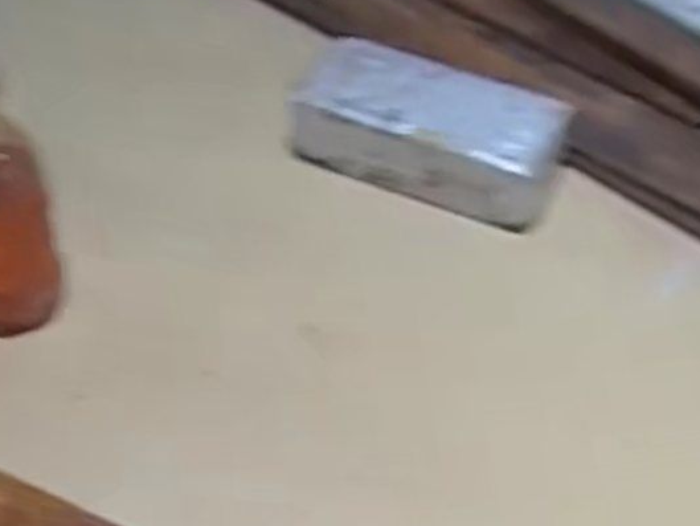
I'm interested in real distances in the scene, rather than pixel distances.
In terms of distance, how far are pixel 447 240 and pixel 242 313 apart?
17.3 centimetres

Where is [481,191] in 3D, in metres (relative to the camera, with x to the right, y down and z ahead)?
(0.099, -0.054, 0.782)

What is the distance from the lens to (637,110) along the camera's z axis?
88.3 centimetres

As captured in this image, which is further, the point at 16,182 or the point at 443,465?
the point at 443,465

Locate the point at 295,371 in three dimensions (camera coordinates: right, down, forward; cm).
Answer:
(-4.3, 8.6, 83.5)

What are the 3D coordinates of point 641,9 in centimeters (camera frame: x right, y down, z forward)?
(26.2, -22.7, 92.4)

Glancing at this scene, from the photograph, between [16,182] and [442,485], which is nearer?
[16,182]

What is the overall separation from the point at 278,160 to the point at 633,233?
0.981ft

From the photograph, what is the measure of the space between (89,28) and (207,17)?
16.0 cm

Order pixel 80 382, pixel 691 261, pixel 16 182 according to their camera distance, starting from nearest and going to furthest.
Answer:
pixel 16 182, pixel 691 261, pixel 80 382

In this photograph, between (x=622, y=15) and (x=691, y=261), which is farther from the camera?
(x=622, y=15)

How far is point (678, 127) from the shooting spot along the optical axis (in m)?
0.868

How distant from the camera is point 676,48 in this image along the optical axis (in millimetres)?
901

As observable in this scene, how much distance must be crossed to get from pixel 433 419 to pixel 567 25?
359 mm

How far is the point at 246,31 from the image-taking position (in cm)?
96.4

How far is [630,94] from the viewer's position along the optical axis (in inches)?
35.03

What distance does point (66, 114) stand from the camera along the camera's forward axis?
966 mm

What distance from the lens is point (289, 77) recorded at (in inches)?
35.14

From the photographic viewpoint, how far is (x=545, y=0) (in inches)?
37.49

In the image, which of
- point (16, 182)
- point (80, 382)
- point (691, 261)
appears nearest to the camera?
point (16, 182)

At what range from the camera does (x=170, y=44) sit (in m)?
1.026

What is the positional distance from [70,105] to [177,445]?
1.077 feet

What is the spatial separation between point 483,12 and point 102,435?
0.497m
